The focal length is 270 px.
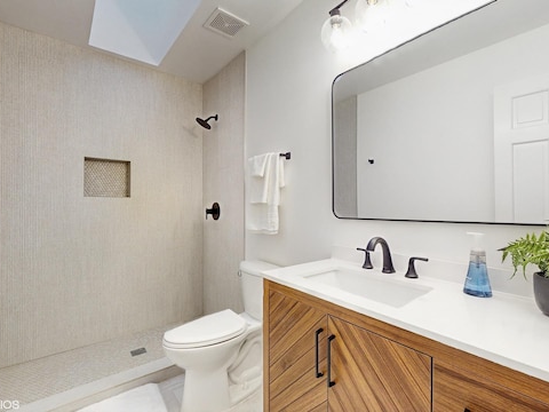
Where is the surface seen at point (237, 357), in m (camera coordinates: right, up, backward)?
(-0.21, -0.88, -1.58)

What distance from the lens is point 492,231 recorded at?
0.86 m

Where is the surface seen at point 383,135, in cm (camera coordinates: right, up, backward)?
(51, 32, -121)

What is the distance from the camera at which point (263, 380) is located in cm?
111

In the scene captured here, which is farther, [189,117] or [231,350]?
[189,117]

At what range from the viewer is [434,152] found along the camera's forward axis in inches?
40.4

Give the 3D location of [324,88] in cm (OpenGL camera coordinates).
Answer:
(28, 64, -147)

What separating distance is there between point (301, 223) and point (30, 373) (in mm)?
1954

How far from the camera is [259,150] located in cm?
196

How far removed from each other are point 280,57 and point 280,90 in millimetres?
217

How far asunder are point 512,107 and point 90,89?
261 centimetres

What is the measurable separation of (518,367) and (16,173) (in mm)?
2635

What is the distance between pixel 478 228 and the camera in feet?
2.91

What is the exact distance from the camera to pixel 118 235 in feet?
7.46

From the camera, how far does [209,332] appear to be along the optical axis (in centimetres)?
143

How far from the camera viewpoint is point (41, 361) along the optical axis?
1.95 metres

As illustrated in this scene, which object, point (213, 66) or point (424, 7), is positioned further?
point (213, 66)

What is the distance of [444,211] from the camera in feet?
3.21

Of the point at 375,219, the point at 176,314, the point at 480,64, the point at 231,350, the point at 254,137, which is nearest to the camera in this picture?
the point at 480,64

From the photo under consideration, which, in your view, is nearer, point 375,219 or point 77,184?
point 375,219

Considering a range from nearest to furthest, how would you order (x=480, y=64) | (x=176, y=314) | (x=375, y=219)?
1. (x=480, y=64)
2. (x=375, y=219)
3. (x=176, y=314)

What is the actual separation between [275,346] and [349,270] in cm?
44

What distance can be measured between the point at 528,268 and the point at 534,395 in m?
0.50
